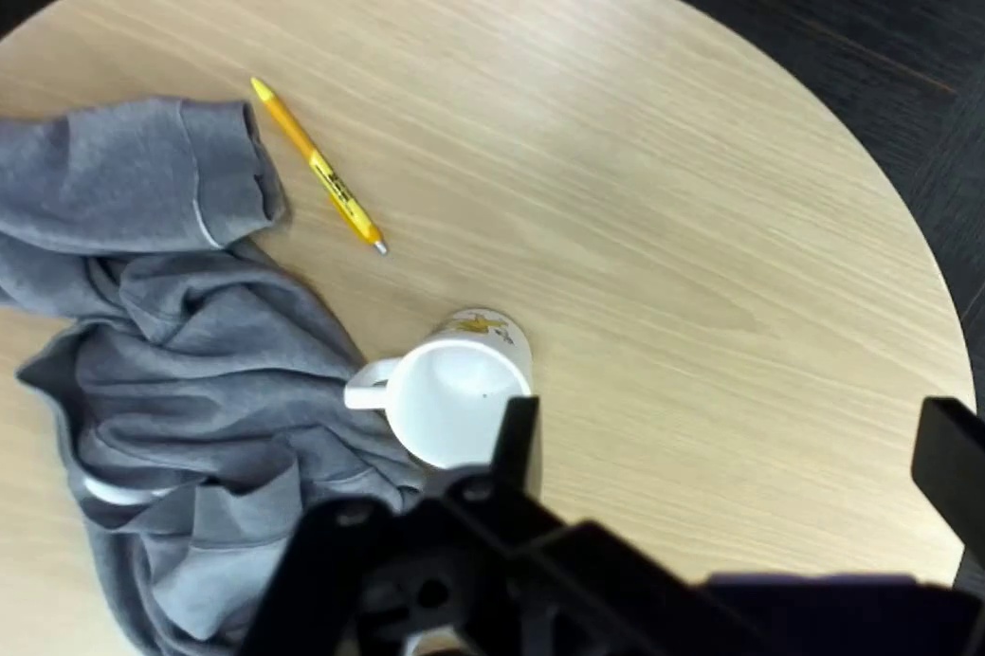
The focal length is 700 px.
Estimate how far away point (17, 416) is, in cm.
55.5
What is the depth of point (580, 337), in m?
0.53
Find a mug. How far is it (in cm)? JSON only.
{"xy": [440, 390], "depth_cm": 51.9}
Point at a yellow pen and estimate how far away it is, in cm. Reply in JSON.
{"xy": [347, 205], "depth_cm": 48.2}
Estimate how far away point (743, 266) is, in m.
0.51
